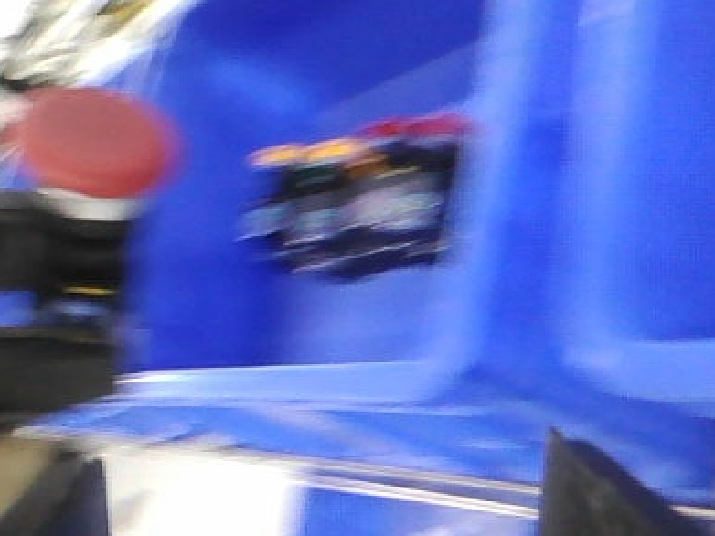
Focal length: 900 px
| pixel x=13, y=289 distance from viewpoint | 25.3 centimeters |
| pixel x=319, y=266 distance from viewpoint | 64.8 centimeters |
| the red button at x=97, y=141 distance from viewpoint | 20.2 centimeters |
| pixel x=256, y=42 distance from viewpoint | 70.2 centimeters |
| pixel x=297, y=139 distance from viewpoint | 77.4 centimeters |
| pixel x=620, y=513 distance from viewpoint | 9.4 centimeters |
